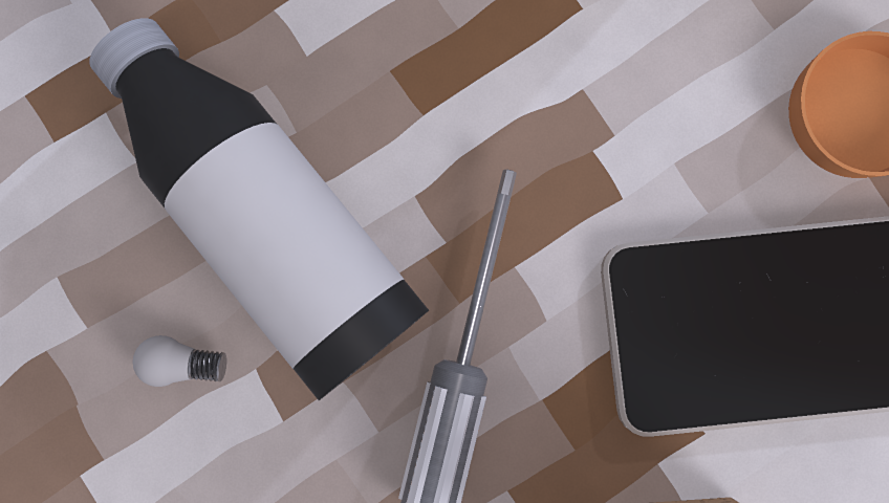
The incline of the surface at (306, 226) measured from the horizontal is 27 deg.
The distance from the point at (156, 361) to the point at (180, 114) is 9 cm.
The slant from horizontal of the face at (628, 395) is 2 deg.
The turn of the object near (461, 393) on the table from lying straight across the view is 76 deg.
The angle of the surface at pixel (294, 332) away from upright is 56 deg.
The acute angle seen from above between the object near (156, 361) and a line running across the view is 5 deg.
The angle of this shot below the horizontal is 86 deg.
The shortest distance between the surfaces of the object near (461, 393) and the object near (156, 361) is 8 cm.
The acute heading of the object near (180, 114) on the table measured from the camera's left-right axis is 51 deg.
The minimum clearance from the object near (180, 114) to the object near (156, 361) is 2 cm.
